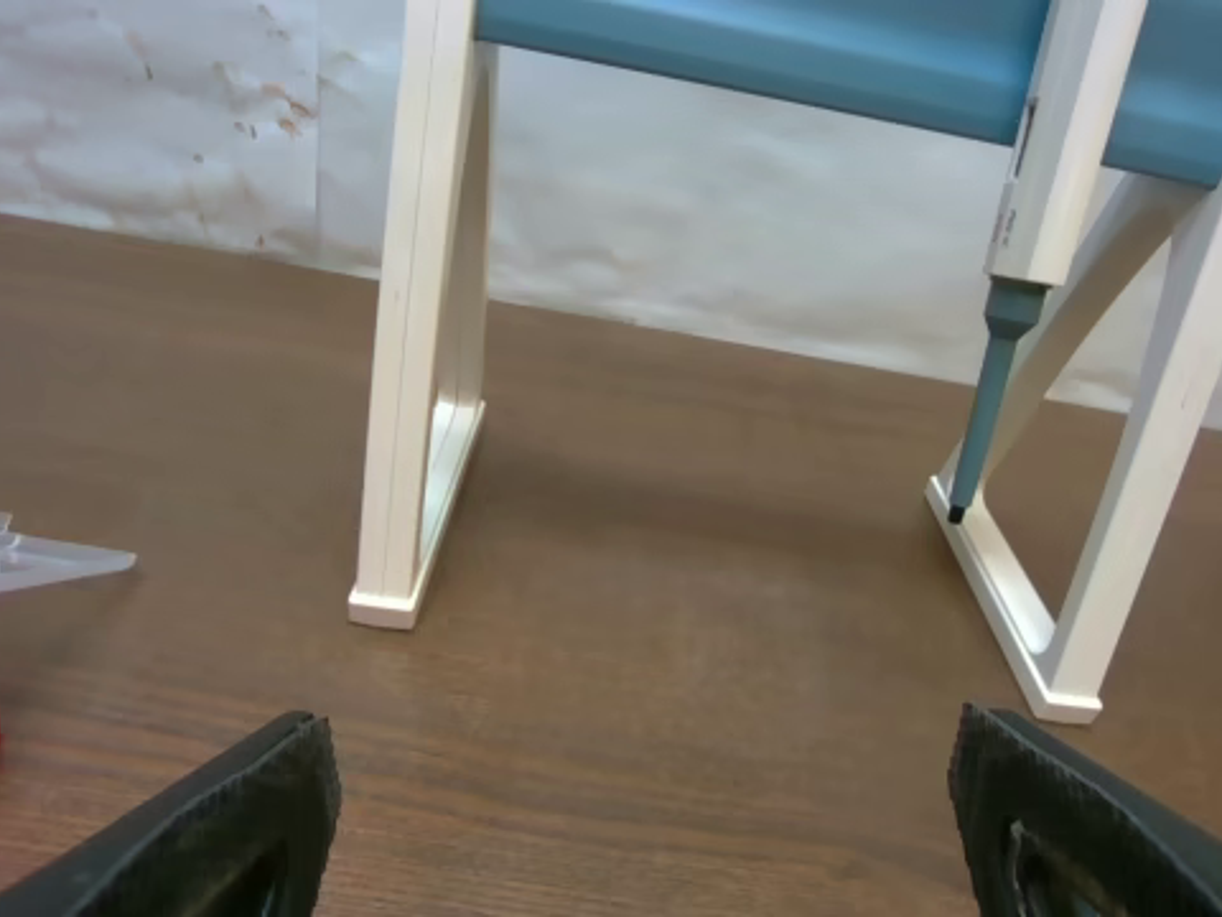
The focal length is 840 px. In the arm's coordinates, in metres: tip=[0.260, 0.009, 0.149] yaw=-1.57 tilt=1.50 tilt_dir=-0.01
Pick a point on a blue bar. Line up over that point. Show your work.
Blue bar: pixel (780, 57)
Going straight down, the gripper lands: below the image
Error right in the image ≈ 0.028 m
Error up in the image ≈ 0.241 m
Image right, in the arm's axes = (cos(yaw), sin(yaw)) = (cos(-1.57), sin(-1.57)) = (0.001, -1.000)
Image up, in the arm's axes = (-sin(yaw), cos(yaw)) = (1.000, 0.001)
Move = error right · image right + error up · image up = 0.028 · (0.001, -1.000) + 0.241 · (1.000, 0.001) = (0.241, -0.028) m
New position = tip + move = (0.260, 0.009) + (0.241, -0.028) = (0.501, -0.019) m
Distance to move = √(0.241² + (-0.028)²) = 0.243 m
Already lined up (within 0.02 m)? 0.243 ≥ 0.02, so no
